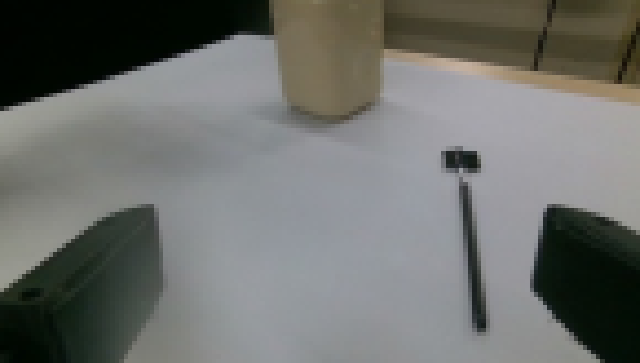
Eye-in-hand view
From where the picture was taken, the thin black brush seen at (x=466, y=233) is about 9.0 in away.
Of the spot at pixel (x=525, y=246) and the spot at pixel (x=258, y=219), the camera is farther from the spot at pixel (x=258, y=219).
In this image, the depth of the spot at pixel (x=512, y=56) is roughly 54.6 in.
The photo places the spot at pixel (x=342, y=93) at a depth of 14.2 in.
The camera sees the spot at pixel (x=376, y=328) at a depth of 7.3 in.
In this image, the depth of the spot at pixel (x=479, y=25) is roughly 55.6 in.
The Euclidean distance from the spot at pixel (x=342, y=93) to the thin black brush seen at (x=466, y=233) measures 7.3 in.
